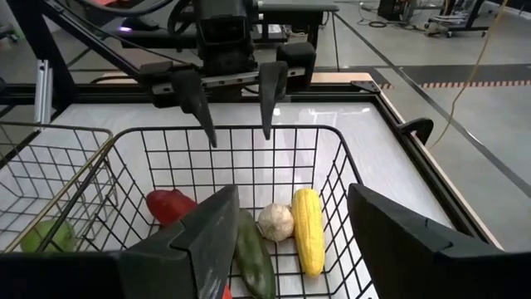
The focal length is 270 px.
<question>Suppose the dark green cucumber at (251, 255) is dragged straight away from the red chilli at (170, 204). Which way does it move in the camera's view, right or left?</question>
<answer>right</answer>
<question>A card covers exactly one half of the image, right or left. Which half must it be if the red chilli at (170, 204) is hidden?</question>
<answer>left</answer>
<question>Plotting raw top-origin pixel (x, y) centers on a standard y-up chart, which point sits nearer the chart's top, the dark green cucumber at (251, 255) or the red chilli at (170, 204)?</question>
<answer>the dark green cucumber</answer>
